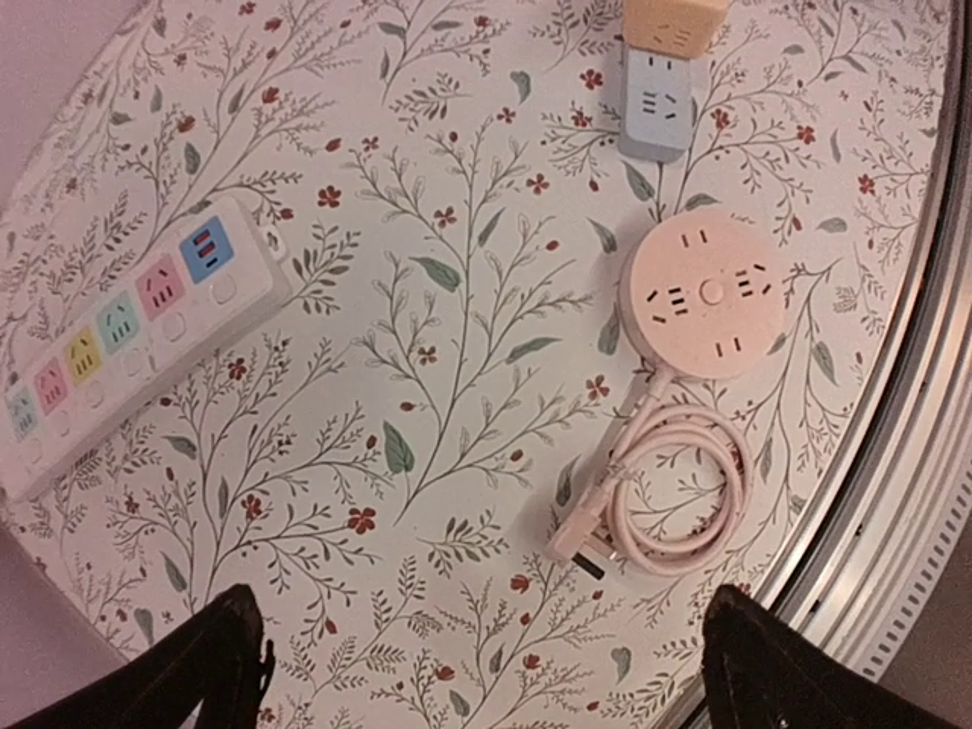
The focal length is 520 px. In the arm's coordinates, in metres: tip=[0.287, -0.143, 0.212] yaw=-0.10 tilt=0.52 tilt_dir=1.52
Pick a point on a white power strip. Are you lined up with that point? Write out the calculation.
White power strip: pixel (210, 281)
Going straight down, the gripper lands at: (493, 474)
Gap right in the image ≈ -0.172 m
Gap up in the image ≈ 0.114 m
Image right, in the arm's axes = (cos(yaw), sin(yaw)) = (cos(-0.10), sin(-0.10)) = (0.995, -0.100)
Image up, in the arm's axes = (-sin(yaw), cos(yaw)) = (0.100, 0.995)
Move = gap right × image right + gap up × image up = -0.172 × (0.995, -0.100) + 0.114 × (0.100, 0.995) = (-0.160, 0.131) m
New position = tip + move = (0.287, -0.143) + (-0.160, 0.131) = (0.127, -0.012) m
Distance to move = √((-0.160)² + 0.131²) = 0.207 m
Lined up (within 0.02 m)? 0.207 ≥ 0.02, so no
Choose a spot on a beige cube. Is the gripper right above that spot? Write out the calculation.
Beige cube: pixel (676, 29)
Going straight down, the gripper lands at: (493, 474)
Gap right in the image ≈ 0.116 m
Gap up in the image ≈ 0.268 m
Image right, in the arm's axes = (cos(yaw), sin(yaw)) = (cos(-0.10), sin(-0.10)) = (0.995, -0.100)
Image up, in the arm's axes = (-sin(yaw), cos(yaw)) = (0.100, 0.995)
Move = gap right × image right + gap up × image up = 0.116 × (0.995, -0.100) + 0.268 × (0.100, 0.995) = (0.142, 0.255) m
New position = tip + move = (0.287, -0.143) + (0.142, 0.255) = (0.429, 0.112) m
Distance to move = √(0.142² + 0.255²) = 0.292 m
Lined up (within 0.02 m)? 0.292 ≥ 0.02, so no
